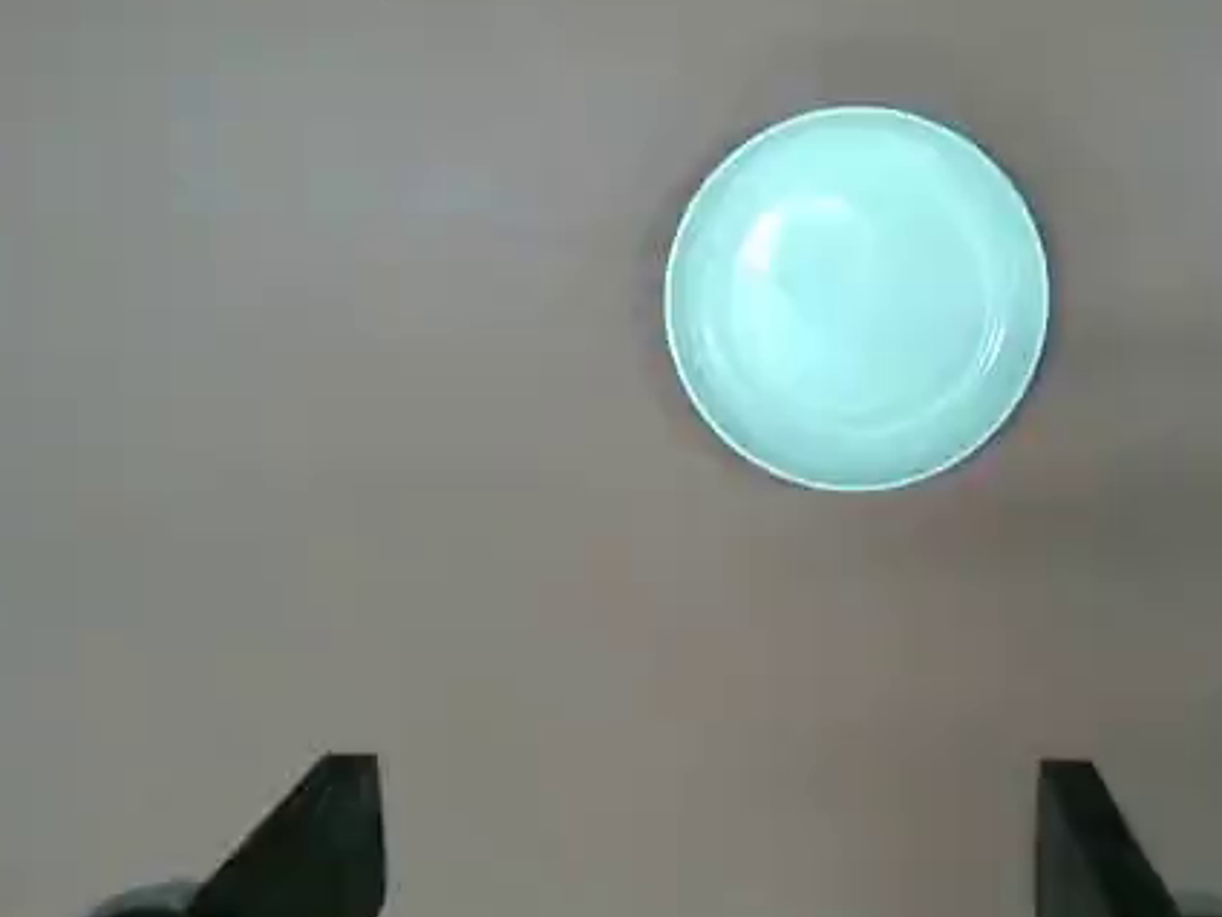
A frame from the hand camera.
the plate width across: 202 millimeters.
viewer distance to the plate: 597 millimeters.
